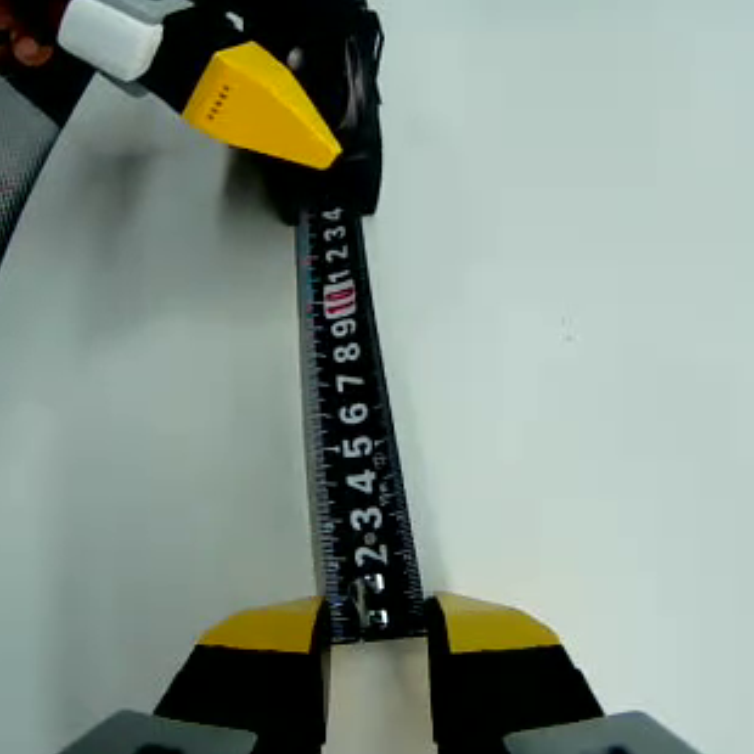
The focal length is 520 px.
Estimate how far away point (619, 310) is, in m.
0.16
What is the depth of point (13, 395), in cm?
16.9
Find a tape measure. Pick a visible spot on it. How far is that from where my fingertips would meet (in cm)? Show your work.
Where the fingertips would meet: pixel (380, 592), depth ≈ 12.5 cm
Tape measure: pixel (363, 543), depth ≈ 12.1 cm
Ahead = object depth − fingertip depth = 12.1 − 12.5 = -0.4 cm
Right of the fingertips ≈ -0.4 cm
Down from the fingertips ≈ -1.6 cm
Distance = √(ahead² + right² + down²) = √((-0.4)² + (-0.4)² + (-1.6)²) = 1.7 cm
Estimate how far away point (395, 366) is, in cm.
16.1
